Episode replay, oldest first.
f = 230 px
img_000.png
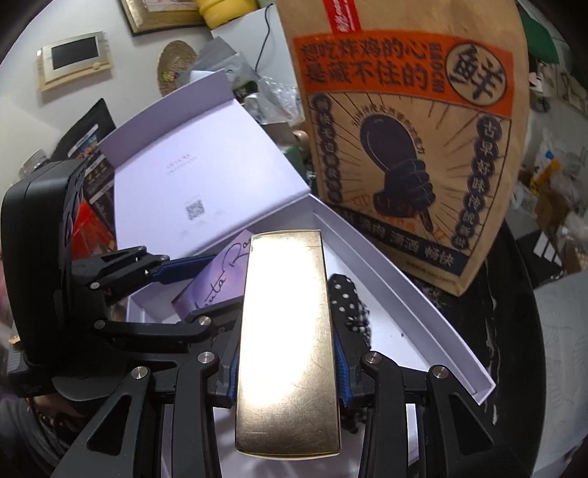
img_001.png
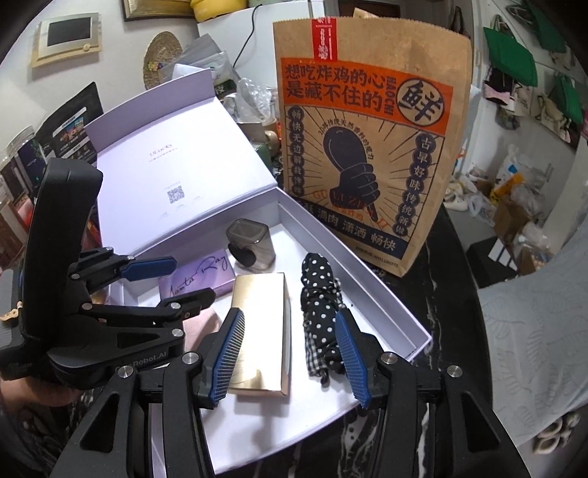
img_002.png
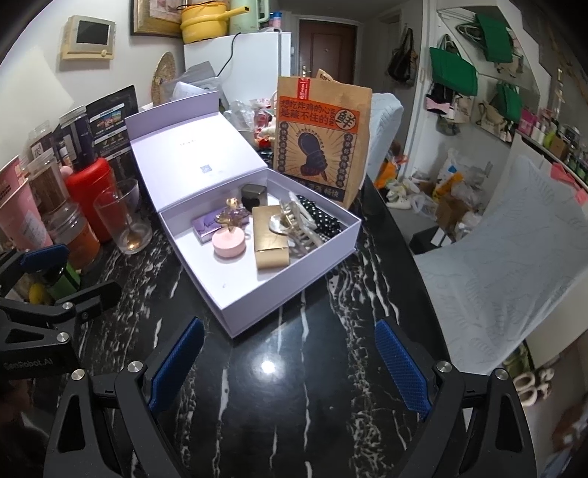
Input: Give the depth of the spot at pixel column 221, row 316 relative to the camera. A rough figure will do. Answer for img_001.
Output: Depth: 21 cm.
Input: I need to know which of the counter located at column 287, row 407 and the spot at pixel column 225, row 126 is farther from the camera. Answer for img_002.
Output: The spot at pixel column 225, row 126, by depth.
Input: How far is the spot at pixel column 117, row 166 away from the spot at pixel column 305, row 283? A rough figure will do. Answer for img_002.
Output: ~46 cm
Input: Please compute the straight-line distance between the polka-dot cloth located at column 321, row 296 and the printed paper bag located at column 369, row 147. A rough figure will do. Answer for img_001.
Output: 12 cm or so.
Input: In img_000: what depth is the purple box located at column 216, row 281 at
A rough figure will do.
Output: Roughly 16 cm.
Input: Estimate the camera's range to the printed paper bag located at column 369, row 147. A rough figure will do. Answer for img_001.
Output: Its depth is about 17 cm.
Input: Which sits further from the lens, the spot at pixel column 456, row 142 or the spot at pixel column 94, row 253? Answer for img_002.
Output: It would be the spot at pixel column 456, row 142.
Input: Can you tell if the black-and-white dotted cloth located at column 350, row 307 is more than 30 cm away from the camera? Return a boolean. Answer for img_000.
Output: false
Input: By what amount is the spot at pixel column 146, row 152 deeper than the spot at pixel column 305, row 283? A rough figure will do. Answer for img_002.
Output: Depth difference is 8 cm.
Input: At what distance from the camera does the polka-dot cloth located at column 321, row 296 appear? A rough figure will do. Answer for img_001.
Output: Its depth is about 17 cm.
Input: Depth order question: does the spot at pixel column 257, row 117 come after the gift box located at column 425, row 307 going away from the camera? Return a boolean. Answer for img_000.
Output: true
